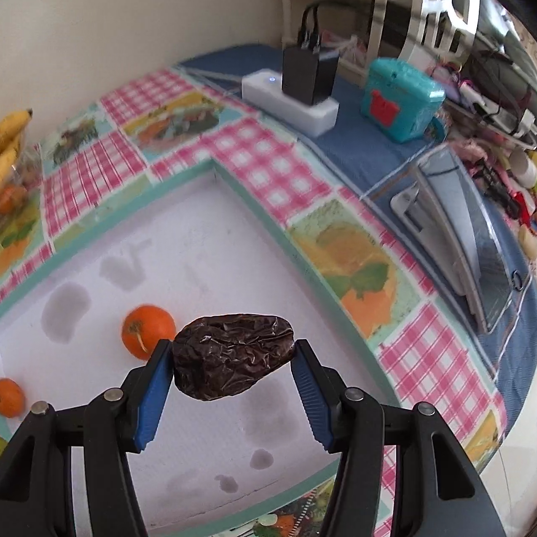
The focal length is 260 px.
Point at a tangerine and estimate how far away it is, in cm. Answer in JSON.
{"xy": [148, 324], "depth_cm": 14.6}
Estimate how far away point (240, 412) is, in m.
0.152
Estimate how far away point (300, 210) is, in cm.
20.1
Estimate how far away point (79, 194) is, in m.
0.224
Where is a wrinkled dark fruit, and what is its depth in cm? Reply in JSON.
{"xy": [223, 355], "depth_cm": 9.4}
